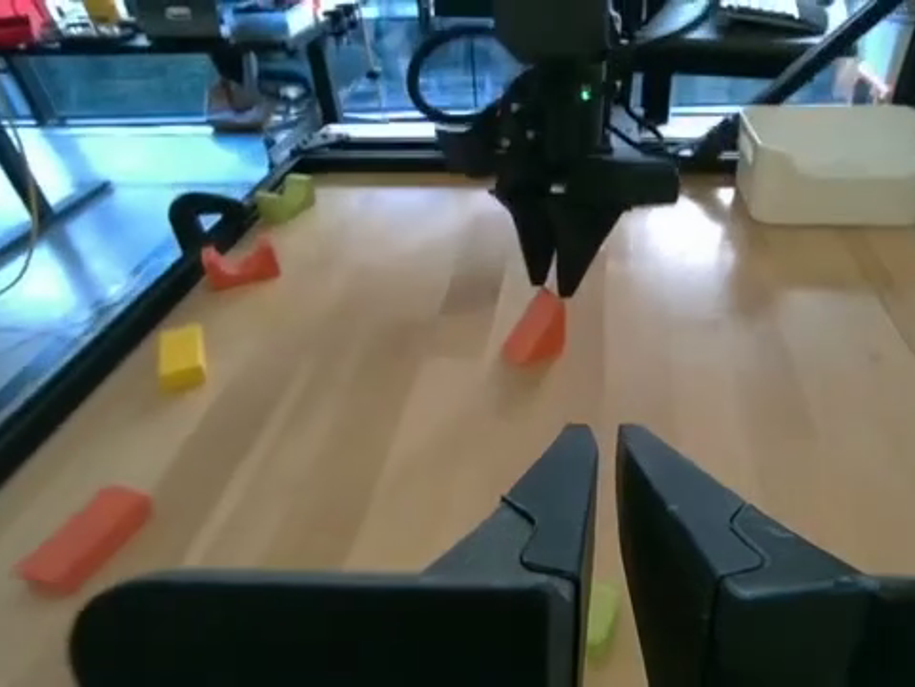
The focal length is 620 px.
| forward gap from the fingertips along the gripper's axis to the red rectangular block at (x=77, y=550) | 18.2 centimetres |
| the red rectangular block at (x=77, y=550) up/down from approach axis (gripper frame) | 16.3 centimetres down |
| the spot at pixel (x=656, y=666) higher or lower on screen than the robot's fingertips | lower |
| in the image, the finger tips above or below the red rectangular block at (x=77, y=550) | above |
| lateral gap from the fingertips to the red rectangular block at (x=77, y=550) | 27.0 centimetres left |
